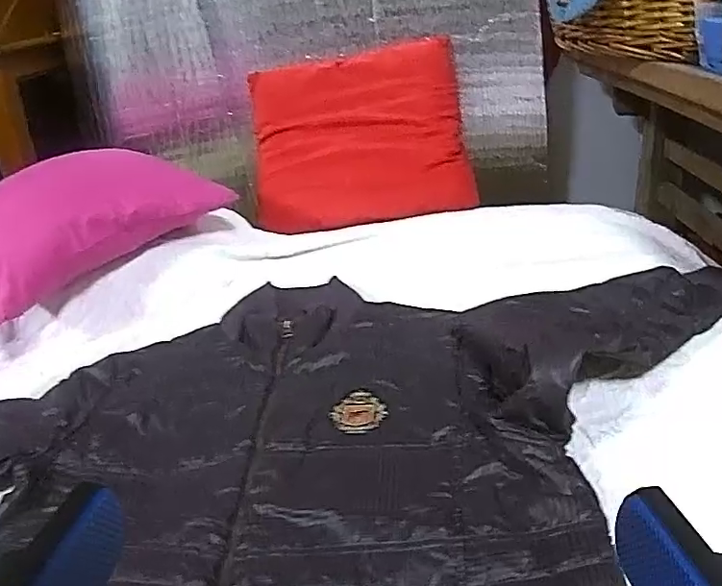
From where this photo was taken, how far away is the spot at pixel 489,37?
109.4 centimetres.

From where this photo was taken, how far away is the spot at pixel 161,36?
111.5 centimetres.

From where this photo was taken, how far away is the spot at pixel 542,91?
112.8 centimetres.

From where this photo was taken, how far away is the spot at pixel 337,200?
102.2 centimetres.

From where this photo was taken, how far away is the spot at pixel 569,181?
126.5 centimetres.

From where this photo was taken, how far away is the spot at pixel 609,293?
58.9 centimetres.

